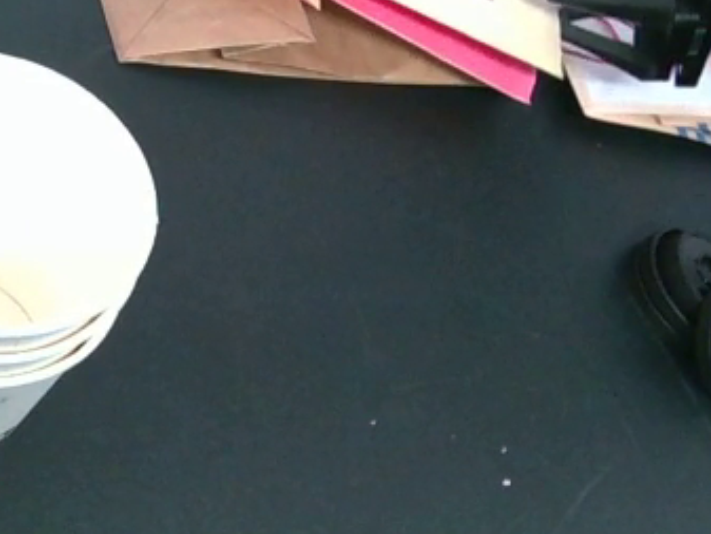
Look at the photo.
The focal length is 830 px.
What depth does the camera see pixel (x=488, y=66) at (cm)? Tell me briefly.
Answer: Maybe 54.5 cm.
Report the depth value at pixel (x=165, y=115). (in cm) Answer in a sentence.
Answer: It's 44.2 cm away.
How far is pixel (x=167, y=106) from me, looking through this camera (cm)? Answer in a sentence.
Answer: I'd estimate 44.5 cm.
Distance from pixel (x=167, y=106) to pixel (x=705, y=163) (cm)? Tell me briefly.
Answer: Looks like 45.7 cm.
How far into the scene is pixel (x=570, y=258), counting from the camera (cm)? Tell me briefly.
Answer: About 55.3 cm.
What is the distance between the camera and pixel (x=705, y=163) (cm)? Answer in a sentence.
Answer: It's roughly 70.3 cm from the lens.
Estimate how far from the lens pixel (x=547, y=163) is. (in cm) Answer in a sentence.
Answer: Pixel (x=547, y=163) sits about 59.5 cm away.
